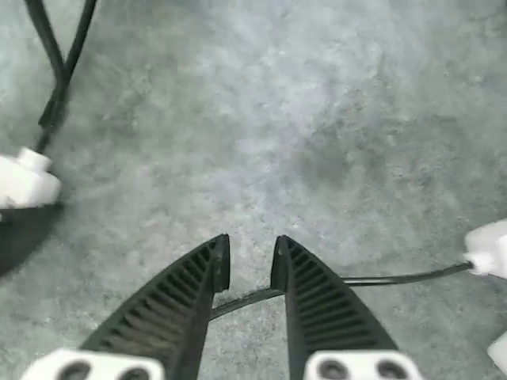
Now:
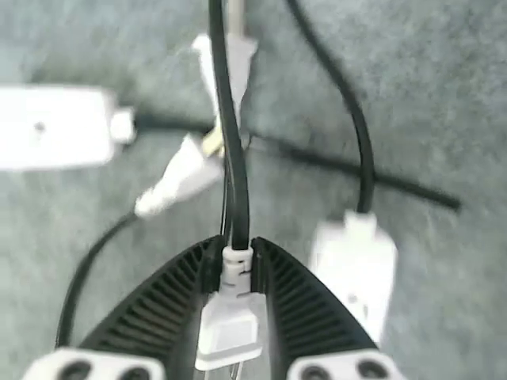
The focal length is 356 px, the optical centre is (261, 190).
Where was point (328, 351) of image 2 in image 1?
on the gripper
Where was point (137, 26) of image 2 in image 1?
out of view
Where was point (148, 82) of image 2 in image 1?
out of view
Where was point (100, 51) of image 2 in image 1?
out of view
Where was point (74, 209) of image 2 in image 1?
out of view
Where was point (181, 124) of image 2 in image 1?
out of view
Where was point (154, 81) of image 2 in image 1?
out of view
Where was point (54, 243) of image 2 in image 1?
out of view
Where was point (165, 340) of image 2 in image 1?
on the gripper
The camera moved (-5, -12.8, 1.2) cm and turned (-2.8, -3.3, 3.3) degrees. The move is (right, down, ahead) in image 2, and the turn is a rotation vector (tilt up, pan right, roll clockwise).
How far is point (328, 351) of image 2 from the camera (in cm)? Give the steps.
Same point in image 1: it moves with the camera, so can't triangulate
Depth by eye ≈ 8.2 cm
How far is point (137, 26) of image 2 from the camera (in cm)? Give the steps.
Same point in image 1: out of view, so can't triangulate
Depth by eye ≈ 14.6 cm
